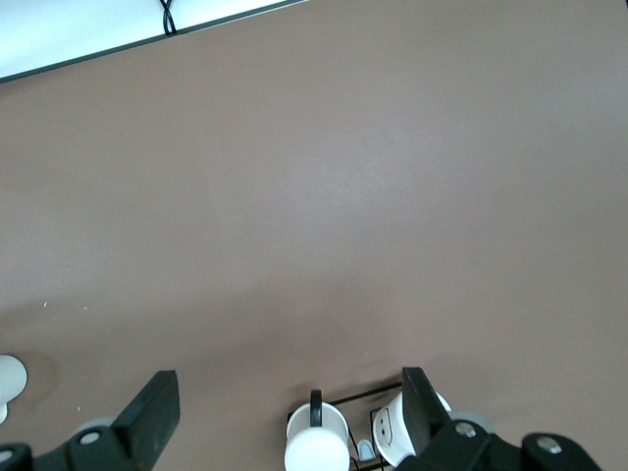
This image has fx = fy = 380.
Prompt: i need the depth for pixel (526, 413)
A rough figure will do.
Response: In camera coordinates, pixel (526, 413) has a depth of 26 inches.

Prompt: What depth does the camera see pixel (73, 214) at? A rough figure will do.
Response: Seen from the camera, pixel (73, 214) lies at a depth of 24 inches.

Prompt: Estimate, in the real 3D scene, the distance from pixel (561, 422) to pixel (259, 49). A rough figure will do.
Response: Between pixel (561, 422) and pixel (259, 49), the distance is 32 inches.

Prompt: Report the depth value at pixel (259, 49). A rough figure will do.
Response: Pixel (259, 49) lies at roughly 24 inches from the camera.

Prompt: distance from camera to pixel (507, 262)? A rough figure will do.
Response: In this image, the depth of pixel (507, 262) is roughly 25 inches.

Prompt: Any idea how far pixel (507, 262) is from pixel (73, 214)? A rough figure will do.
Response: A straight line from pixel (507, 262) to pixel (73, 214) would be 29 inches long.

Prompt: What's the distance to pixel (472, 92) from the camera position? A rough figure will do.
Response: The range from the camera to pixel (472, 92) is 25 inches.

